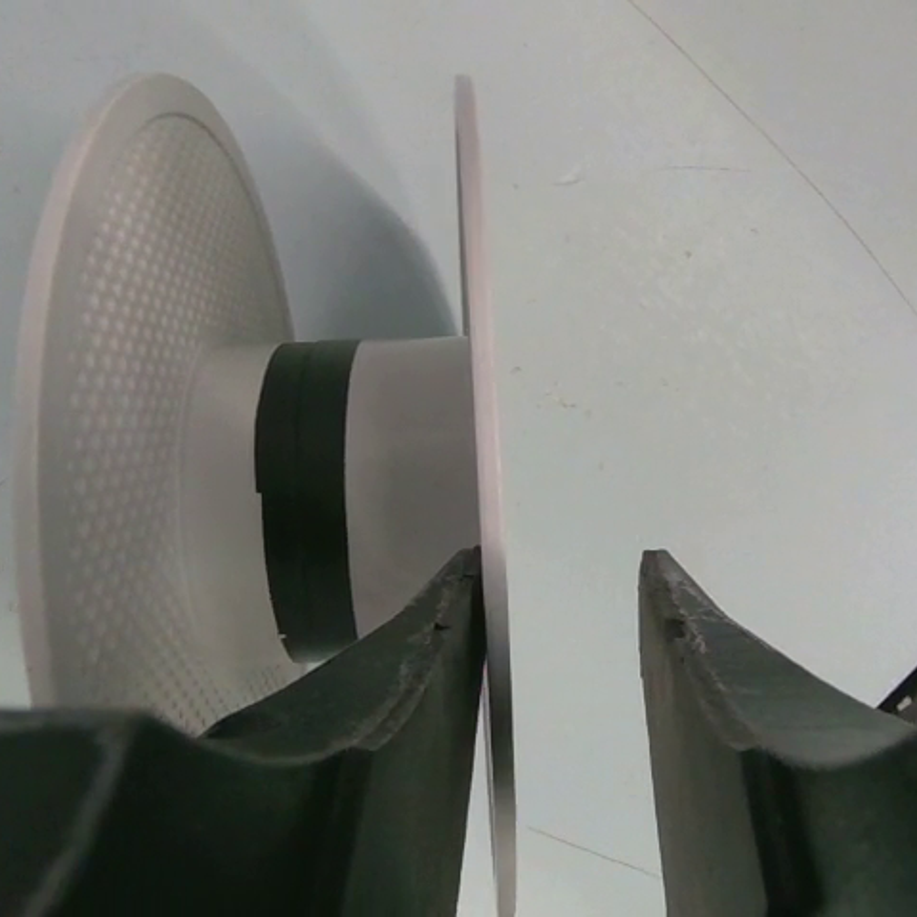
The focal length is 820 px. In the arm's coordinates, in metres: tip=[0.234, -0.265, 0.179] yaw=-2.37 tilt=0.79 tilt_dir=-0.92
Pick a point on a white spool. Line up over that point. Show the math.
White spool: at (140, 383)
Spot straight below the gripper: (515, 470)
Gap right in the picture ≈ -0.080 m
Gap up in the picture ≈ 0.033 m
Picture right, in the arm's axes = (cos(yaw), sin(yaw)) = (cos(-2.37), sin(-2.37)) = (-0.717, -0.697)
Picture up, in the arm's axes = (-sin(yaw), cos(yaw)) = (0.697, -0.717)
Move = gap right * picture right + gap up * picture up = -0.080 * (-0.717, -0.697) + 0.033 * (0.697, -0.717) = (0.080, 0.032) m
Target = tip + move = (0.234, -0.265) + (0.080, 0.032) = (0.314, -0.233) m
Length of the move = sqrt(0.080^2 + 0.032^2) = 0.086 m
Lined up to begin with (within 0.02 m)? 0.086 >= 0.02, so no
